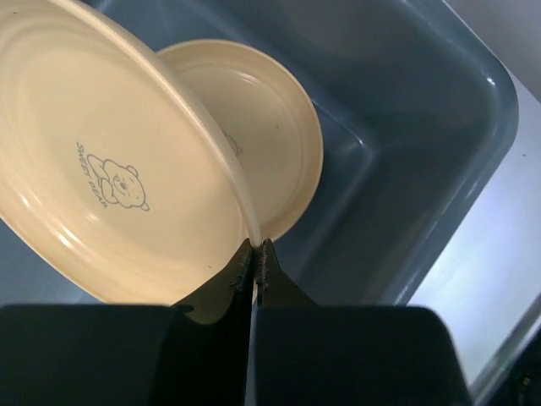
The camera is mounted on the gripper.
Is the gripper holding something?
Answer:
Yes, it is.
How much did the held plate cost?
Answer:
Can't tell from the photo.
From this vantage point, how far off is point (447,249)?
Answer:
~36.6cm
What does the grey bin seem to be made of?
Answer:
It seems to be made of plastic.
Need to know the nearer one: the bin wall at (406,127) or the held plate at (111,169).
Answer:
The held plate
